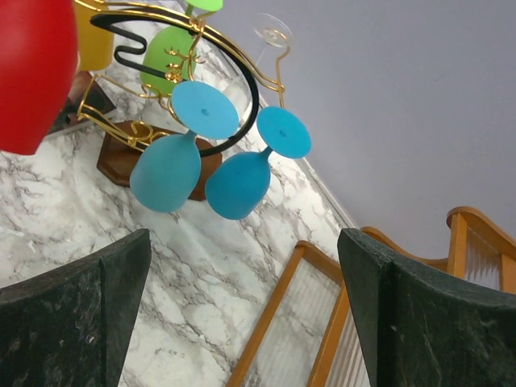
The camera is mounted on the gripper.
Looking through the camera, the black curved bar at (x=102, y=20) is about 34.0 centimeters away.
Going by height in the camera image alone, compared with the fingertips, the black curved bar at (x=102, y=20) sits higher.
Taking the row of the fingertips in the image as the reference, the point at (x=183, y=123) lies above it.
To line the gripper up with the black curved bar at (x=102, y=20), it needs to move 15.9 centimeters to the left.
